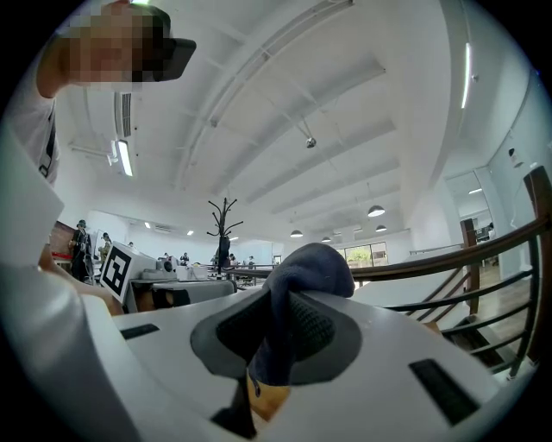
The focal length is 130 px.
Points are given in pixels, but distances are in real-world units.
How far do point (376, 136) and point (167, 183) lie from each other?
710.4cm

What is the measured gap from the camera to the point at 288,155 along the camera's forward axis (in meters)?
3.796

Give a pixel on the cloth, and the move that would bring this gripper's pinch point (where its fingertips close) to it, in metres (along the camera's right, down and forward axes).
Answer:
(304, 269), offset (0.029, -0.016, -0.005)

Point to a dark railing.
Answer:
(484, 260)

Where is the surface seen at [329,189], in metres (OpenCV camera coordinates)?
(2.190, -1.432, 5.200)

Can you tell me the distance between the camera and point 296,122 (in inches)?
102.11

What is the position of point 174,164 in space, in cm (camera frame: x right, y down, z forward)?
(-320.2, -183.4, 323.9)

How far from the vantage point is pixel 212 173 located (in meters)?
4.058

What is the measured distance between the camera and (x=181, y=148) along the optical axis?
2.754 m

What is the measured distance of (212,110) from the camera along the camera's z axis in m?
2.007

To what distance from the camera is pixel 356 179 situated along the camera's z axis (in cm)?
455.1

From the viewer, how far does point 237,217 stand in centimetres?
619.4

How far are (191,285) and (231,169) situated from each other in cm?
461.7

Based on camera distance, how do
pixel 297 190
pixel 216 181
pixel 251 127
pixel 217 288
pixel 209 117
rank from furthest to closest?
pixel 297 190 → pixel 216 181 → pixel 251 127 → pixel 209 117 → pixel 217 288

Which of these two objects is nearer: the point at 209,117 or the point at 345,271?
the point at 345,271

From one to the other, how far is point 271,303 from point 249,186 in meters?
5.312

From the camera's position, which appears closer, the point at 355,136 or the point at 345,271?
the point at 345,271

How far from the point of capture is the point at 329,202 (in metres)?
6.008

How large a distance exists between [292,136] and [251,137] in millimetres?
1106
